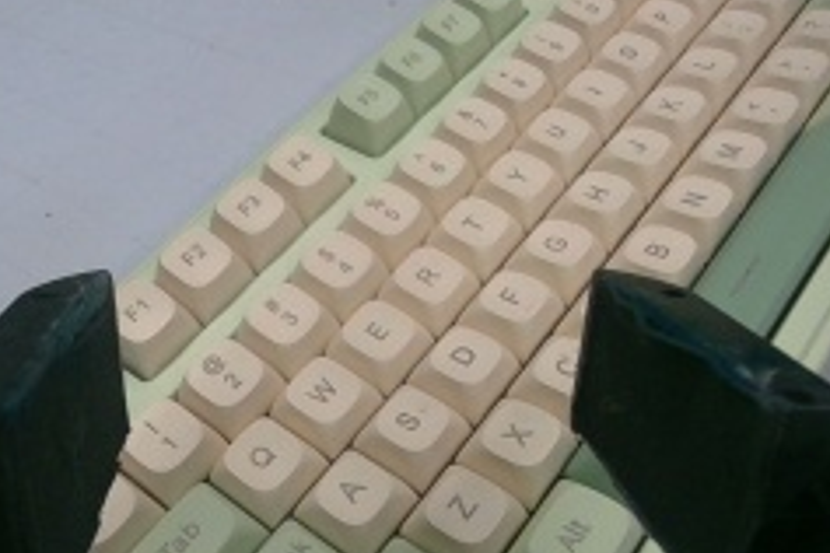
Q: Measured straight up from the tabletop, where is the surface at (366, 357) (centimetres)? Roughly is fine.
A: 3 cm
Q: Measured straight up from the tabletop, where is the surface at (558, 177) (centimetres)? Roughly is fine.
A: 3 cm
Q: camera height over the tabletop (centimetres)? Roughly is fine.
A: 16 cm
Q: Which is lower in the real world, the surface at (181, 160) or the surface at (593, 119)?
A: the surface at (181, 160)
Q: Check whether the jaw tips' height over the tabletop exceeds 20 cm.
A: nope
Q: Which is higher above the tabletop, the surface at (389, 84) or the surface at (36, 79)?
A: the surface at (389, 84)
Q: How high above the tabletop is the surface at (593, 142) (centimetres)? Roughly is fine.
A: 3 cm
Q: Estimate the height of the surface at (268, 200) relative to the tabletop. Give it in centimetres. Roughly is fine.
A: 4 cm
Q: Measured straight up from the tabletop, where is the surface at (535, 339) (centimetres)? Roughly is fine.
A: 3 cm
